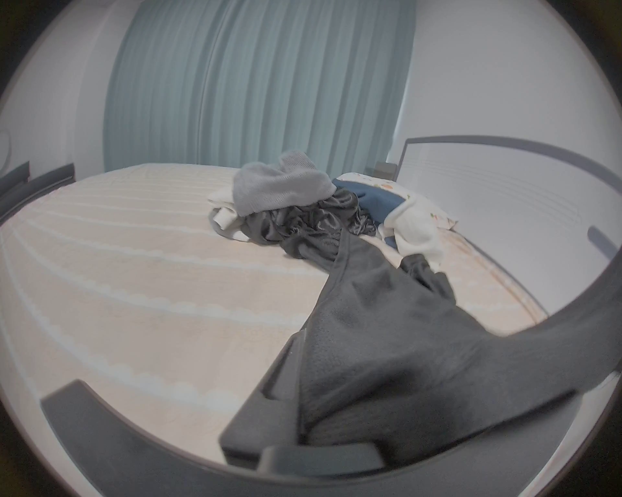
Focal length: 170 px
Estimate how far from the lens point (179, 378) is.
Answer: 82 mm
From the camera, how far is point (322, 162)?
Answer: 1348 mm
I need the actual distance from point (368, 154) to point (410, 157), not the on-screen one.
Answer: 509 mm
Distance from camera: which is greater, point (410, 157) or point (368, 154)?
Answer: Point (368, 154)
